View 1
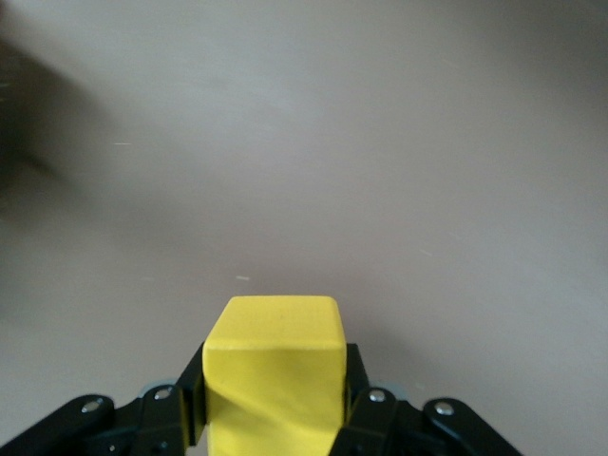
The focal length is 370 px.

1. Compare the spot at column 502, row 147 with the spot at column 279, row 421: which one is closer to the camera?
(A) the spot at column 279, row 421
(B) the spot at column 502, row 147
A
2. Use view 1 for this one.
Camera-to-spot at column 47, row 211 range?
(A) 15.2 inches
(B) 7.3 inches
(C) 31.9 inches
A
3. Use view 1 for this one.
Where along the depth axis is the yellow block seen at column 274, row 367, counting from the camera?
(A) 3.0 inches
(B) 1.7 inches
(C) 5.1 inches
C
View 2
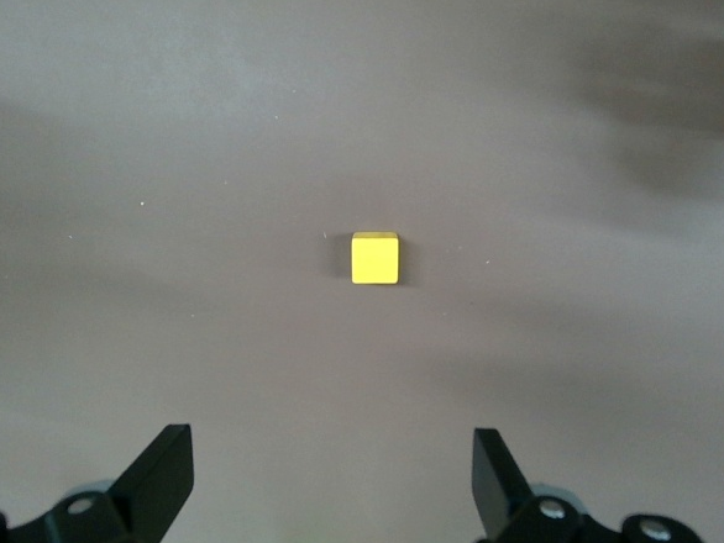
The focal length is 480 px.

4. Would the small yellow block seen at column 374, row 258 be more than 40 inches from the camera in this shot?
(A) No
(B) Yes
A
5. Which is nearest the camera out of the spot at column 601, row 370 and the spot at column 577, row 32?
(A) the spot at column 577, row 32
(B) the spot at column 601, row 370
A
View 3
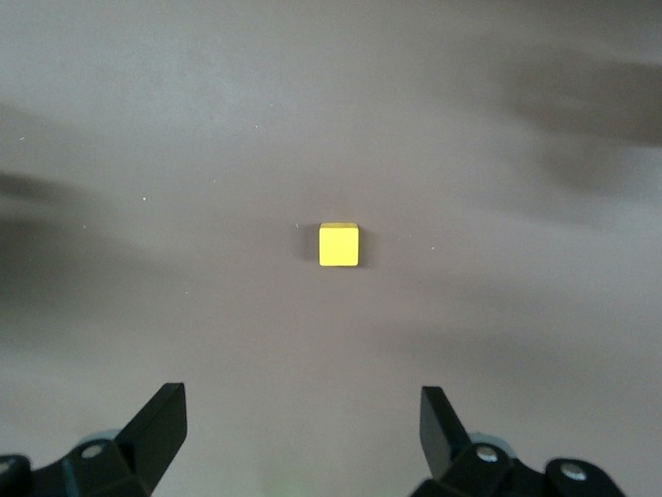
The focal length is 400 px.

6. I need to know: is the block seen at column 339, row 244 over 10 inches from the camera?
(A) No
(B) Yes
B
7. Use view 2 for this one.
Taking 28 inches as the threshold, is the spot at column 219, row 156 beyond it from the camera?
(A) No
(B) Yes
A
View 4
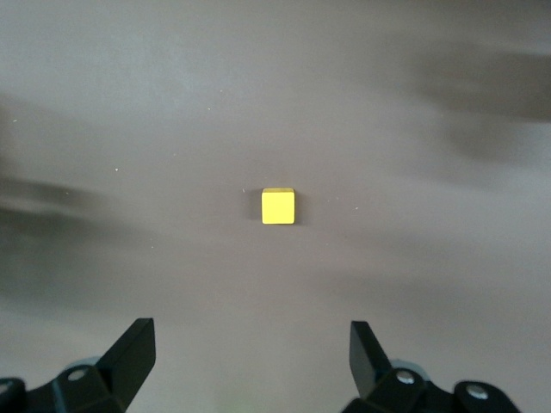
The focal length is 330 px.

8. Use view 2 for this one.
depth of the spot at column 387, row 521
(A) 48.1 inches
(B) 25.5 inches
B
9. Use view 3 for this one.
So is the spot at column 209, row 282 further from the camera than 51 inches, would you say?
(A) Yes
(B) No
B
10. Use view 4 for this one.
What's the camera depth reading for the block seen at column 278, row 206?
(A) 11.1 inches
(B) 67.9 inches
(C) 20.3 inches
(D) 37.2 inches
C
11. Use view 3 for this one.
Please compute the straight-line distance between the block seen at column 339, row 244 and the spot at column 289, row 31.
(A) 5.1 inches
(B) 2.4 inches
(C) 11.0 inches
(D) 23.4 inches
C
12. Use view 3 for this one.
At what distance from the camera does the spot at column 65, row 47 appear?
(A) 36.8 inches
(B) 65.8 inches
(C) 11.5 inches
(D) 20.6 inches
D
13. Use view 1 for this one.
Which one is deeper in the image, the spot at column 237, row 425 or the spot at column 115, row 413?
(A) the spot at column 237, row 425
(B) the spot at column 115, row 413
A
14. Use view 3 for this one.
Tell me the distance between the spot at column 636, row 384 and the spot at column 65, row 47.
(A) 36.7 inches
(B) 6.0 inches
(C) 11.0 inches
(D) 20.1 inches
A
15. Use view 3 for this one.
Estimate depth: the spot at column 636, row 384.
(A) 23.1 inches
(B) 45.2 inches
A
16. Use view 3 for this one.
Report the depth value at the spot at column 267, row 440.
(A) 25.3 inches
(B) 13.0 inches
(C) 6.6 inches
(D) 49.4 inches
A
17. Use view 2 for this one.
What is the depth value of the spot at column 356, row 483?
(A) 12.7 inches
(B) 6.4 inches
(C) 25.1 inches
C
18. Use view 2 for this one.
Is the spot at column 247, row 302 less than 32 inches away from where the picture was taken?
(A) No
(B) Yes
B
